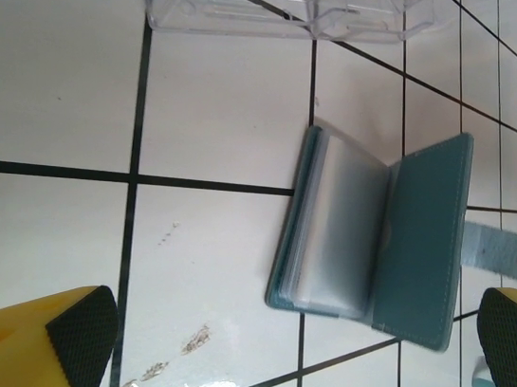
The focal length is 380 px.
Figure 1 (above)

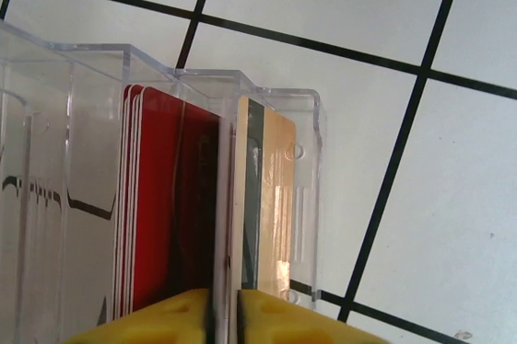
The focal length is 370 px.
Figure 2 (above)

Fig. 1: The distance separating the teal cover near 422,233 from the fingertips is 12.4 cm.
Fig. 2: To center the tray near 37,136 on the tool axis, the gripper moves 9.1 cm left and 1.0 cm up.
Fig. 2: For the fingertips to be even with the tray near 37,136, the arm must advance 9.8 cm.
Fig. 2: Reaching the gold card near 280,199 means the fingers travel 2.1 cm right, 0.3 cm up and 4.8 cm forward.
